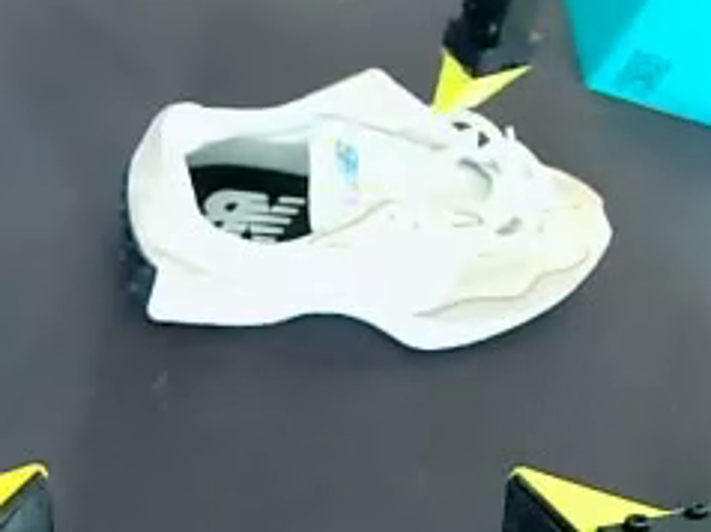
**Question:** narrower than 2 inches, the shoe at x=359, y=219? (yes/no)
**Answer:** No.

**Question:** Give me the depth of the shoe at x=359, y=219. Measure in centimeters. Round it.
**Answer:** 28 centimeters.

